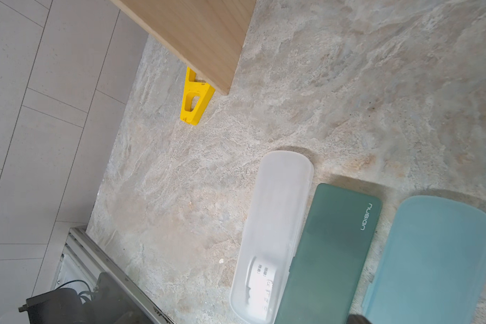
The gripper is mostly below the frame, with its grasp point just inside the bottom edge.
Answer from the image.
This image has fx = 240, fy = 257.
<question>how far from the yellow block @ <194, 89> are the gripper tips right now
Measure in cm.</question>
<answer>42.5 cm.</answer>
